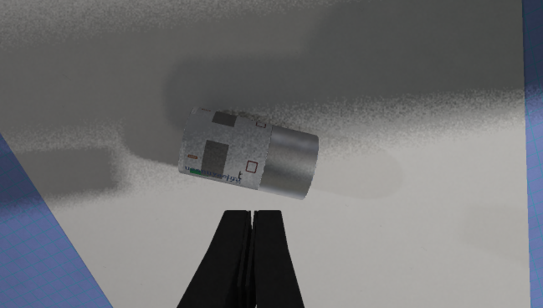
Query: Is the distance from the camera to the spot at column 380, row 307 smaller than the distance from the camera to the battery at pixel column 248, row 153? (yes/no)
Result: no
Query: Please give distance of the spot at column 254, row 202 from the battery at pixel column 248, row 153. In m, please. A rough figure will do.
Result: That's roughly 0.05 metres.
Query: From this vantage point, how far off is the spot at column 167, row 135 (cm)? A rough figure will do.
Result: Estimated at 19 centimetres.
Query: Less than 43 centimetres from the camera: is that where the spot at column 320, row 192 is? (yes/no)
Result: yes
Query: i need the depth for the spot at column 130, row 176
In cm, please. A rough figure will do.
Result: Estimated at 20 centimetres.
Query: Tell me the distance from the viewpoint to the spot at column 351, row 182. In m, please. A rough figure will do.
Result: 0.20 metres.
